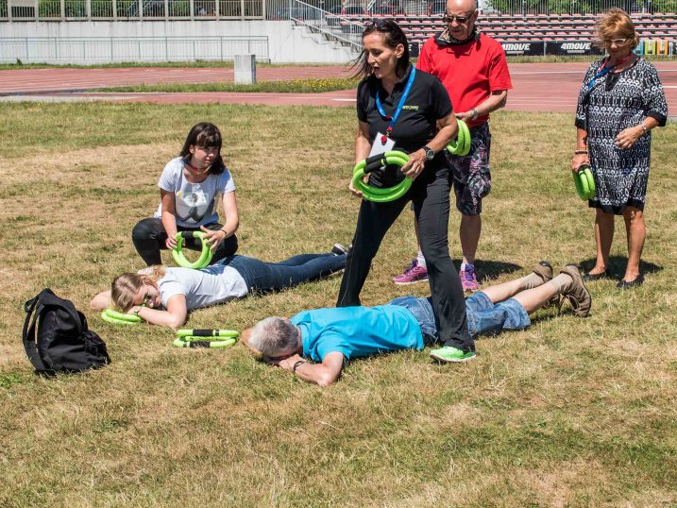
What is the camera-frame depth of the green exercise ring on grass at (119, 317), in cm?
641.4
